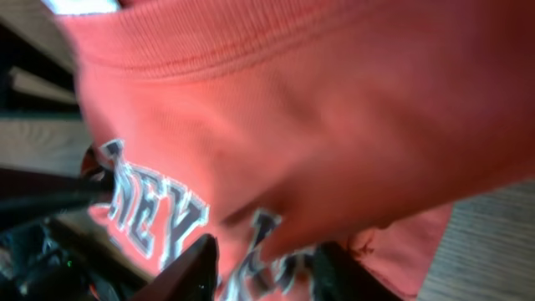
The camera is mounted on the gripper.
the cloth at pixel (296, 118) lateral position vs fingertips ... 1.1 centimeters to the right
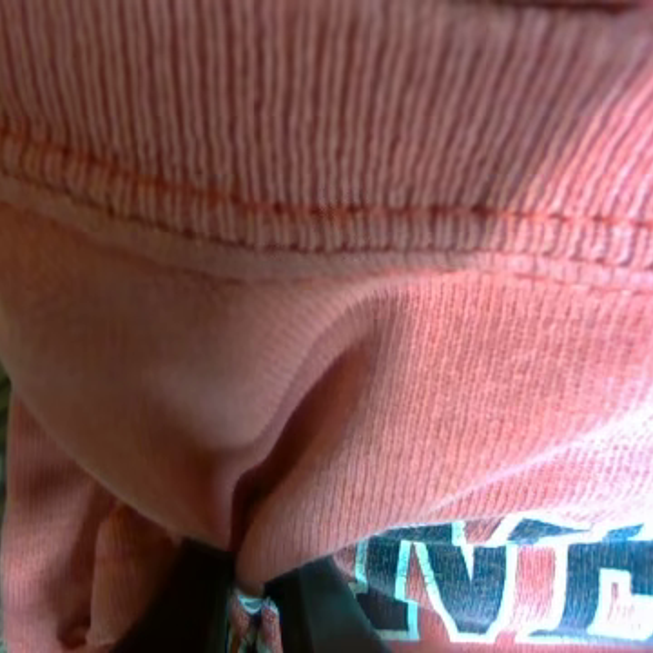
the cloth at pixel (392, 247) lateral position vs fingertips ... 1.5 centimeters to the right
